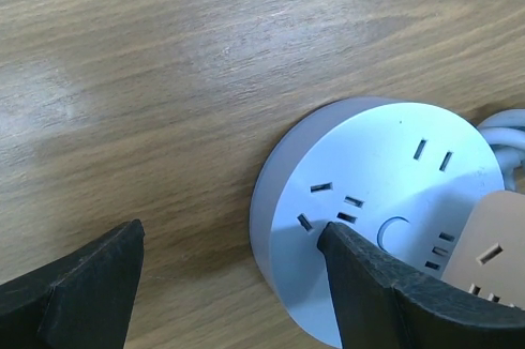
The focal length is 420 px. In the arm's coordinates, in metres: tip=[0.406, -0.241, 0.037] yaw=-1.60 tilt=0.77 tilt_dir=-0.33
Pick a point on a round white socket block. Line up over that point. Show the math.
Round white socket block: pixel (400, 171)
Where the gripper would land: (220, 216)
Error right in the picture ≈ 0.059 m
Error up in the picture ≈ 0.019 m
Picture right, in the arm's axes = (cos(yaw), sin(yaw)) = (cos(-1.60), sin(-1.60)) = (-0.029, -1.000)
Picture up, in the arm's axes = (-sin(yaw), cos(yaw)) = (1.000, -0.029)
Move = error right * picture right + error up * picture up = 0.059 * (-0.029, -1.000) + 0.019 * (1.000, -0.029) = (0.017, -0.060) m
Goal = tip + move = (0.406, -0.241) + (0.017, -0.060) = (0.423, -0.301) m
Distance to move = sqrt(0.017^2 + (-0.060)^2) = 0.062 m
Lined up to begin with (within 0.02 m)? 0.062 >= 0.02, so no
